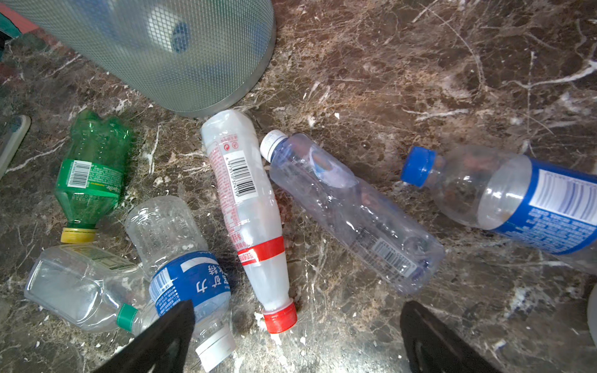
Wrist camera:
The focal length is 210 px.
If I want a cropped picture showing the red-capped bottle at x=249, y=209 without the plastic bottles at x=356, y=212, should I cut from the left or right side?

right

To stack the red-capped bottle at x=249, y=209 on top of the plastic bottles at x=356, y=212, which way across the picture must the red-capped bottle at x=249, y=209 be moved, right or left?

right

